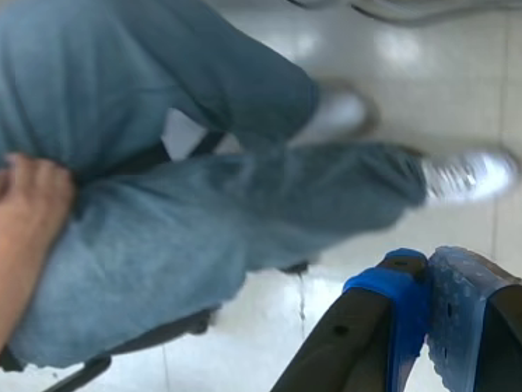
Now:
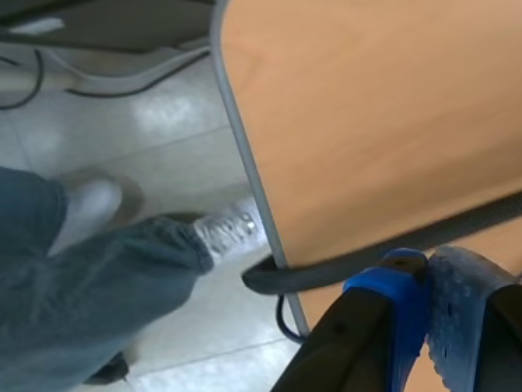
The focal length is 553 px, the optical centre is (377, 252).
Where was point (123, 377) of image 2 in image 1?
[300, 273]
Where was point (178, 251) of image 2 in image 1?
[403, 179]
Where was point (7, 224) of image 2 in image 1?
[271, 107]
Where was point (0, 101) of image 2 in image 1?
out of view
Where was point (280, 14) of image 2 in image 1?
out of view
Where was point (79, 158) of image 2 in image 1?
[337, 69]
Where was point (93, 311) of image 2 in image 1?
[325, 206]
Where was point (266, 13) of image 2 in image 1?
out of view
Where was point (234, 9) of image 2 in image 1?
out of view
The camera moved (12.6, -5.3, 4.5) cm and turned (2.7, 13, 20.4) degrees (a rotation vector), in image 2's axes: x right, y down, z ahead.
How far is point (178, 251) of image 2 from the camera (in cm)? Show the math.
In image 1: (403, 179)
Lens distortion: small
Corrected for the turn = (403, 179) rotated by (-2.7, -13, -20.4) degrees = (256, 222)
Parallax in x = 256 - 178 = 78 px
Pixels from centre = 256 - 377 = -121 px
Depth = (focal length * move right - pixels from centre * move ahead) / parallax = (553 * 12.6 - (-121) * 4.5) / 78 = (6967.8 - (-544.5)) / 78 = 7512.3 / 78 = 96.3 cm
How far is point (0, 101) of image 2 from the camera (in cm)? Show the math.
In image 1: out of view, so can't triangulate
Estimated depth ≈ 103.3 cm
